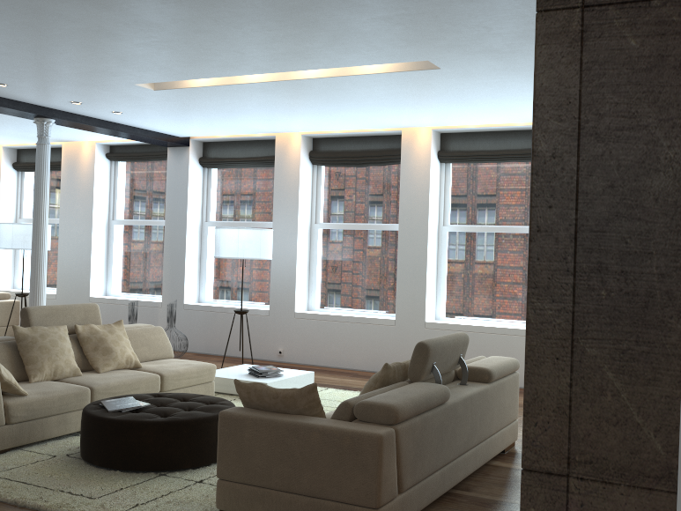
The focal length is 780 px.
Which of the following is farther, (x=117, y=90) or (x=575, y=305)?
(x=117, y=90)

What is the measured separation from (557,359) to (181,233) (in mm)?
9914

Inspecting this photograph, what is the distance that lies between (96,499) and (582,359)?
370 cm

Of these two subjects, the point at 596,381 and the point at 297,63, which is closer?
the point at 596,381

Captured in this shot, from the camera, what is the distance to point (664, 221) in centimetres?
156

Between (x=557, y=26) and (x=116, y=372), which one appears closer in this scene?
(x=557, y=26)

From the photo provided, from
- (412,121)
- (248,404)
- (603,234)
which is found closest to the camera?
(603,234)

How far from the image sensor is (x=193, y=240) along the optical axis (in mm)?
11274

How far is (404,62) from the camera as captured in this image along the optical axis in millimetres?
6439

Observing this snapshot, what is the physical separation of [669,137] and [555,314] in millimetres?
437

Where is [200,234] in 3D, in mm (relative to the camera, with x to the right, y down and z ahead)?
(-2017, -300, 11405)

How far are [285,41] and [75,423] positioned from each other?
3.27 m

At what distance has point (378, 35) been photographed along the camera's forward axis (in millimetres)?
5411

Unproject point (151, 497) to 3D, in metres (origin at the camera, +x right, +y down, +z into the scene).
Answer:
(-1.09, 1.41, 4.63)

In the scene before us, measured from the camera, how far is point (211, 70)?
671 cm

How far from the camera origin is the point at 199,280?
450 inches

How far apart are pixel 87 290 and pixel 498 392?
8.11 meters

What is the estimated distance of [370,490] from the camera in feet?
12.8

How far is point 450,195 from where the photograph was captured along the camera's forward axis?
9.64 m

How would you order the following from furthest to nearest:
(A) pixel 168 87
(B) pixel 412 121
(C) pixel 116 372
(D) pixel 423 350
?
(B) pixel 412 121 → (A) pixel 168 87 → (C) pixel 116 372 → (D) pixel 423 350

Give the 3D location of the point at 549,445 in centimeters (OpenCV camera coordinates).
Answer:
(45, 41, 167)

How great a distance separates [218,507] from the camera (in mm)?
4342

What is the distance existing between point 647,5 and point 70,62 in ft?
19.6
